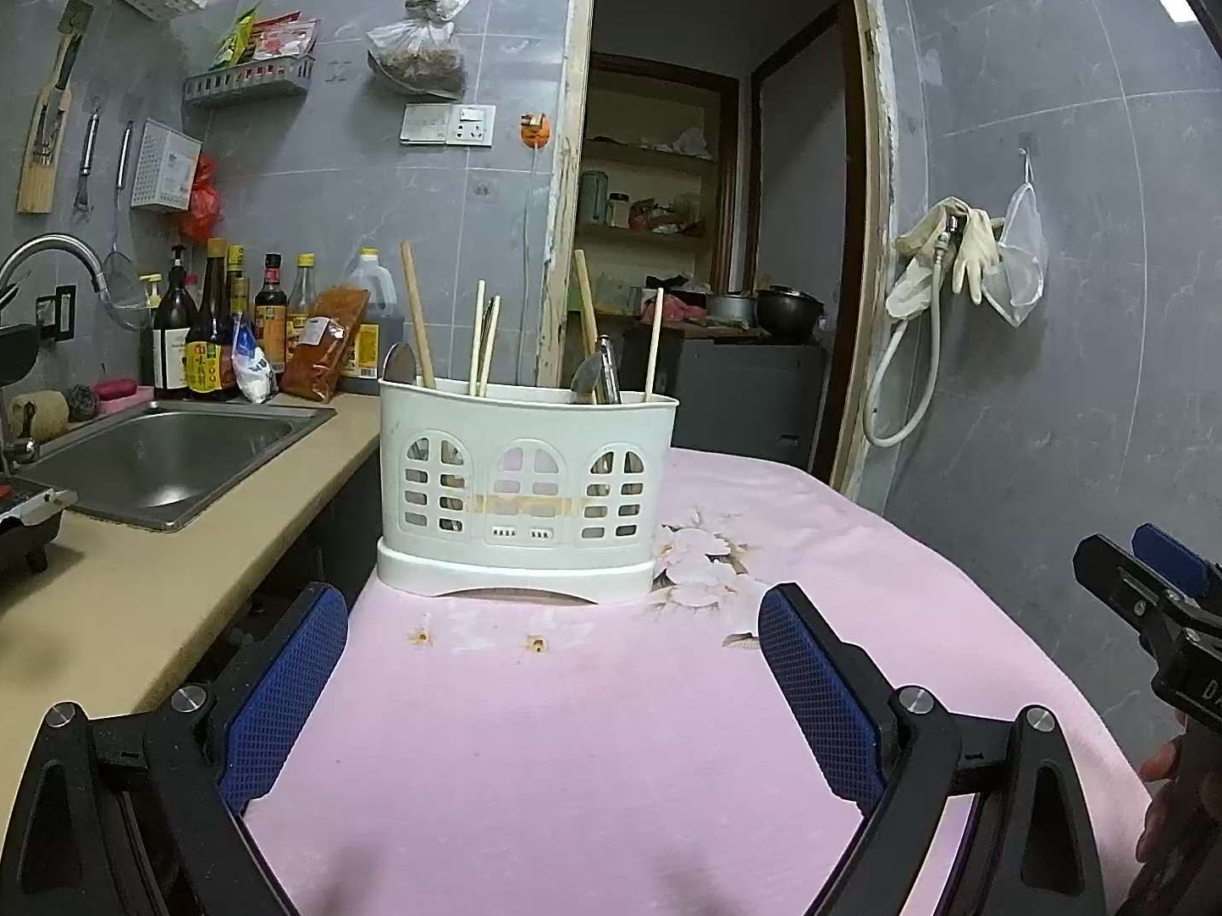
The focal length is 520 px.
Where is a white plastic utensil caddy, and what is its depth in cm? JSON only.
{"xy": [528, 494], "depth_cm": 29.8}
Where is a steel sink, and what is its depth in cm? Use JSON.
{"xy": [164, 456], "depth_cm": 64.9}
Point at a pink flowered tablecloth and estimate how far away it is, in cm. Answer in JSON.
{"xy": [588, 753], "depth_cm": 19.4}
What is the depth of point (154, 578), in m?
0.26
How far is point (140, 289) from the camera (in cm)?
67.8
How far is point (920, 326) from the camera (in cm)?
93.0
